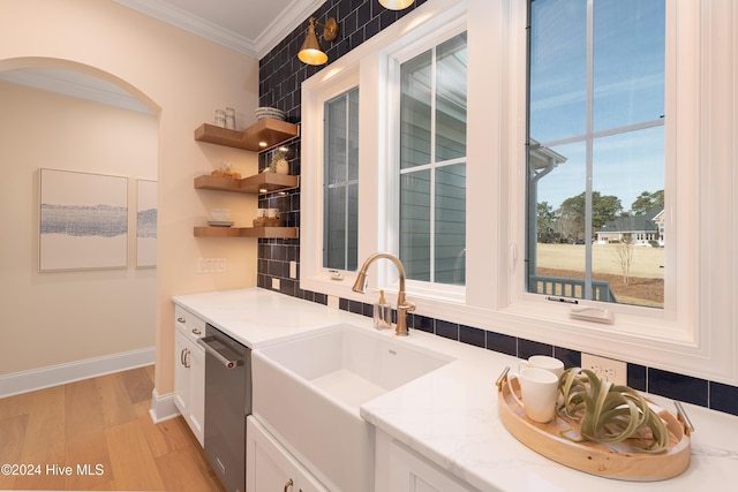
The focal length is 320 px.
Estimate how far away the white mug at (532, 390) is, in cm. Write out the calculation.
Edge pixels: (535, 367), (535, 422)
Actual size ~ 12.2 cm
Size in pixels = 422 - 367 = 55 px
Distance = focal length * actual size / size in pixels = 320 * 12.2 / 55 = 71.0 cm
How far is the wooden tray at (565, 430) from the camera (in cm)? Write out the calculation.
Edge pixels: (498, 410), (691, 454)
Actual size ~ 37.6 cm
Size in pixels = sqrt((691 - 498)**2 + (454 - 410)**2) = 198 px
Distance = focal length * actual size / size in pixels = 320 * 37.6 / 198 = 60.8 cm
